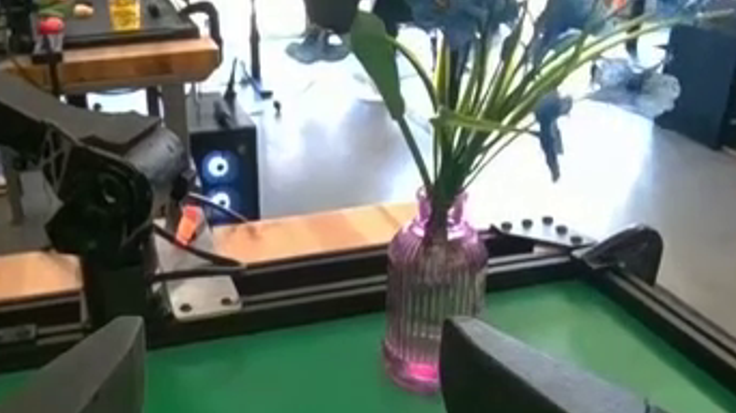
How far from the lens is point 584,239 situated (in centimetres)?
60.9

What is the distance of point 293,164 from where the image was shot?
302.1 centimetres

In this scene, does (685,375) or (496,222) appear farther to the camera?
(496,222)

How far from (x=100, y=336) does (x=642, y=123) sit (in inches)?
151.84

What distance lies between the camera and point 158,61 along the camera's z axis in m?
1.386

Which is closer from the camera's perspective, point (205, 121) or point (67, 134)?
point (67, 134)

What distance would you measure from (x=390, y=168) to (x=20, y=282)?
249.3cm

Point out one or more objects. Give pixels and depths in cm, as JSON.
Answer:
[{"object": "pink vase", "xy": [429, 293], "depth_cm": 44.0}]

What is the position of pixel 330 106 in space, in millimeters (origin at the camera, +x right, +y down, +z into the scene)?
(-217, -542, 3847)

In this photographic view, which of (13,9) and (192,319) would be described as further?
(13,9)

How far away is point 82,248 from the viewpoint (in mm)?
441

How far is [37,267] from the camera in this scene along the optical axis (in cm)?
57.7

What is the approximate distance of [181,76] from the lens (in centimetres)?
141.1

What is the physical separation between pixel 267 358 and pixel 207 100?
6.267ft

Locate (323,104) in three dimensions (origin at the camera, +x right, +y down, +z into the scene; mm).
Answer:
(-255, -561, 3891)

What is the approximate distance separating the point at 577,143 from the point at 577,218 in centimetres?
82.7

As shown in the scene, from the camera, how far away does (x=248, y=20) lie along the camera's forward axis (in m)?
3.927

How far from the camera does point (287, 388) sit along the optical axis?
0.453m
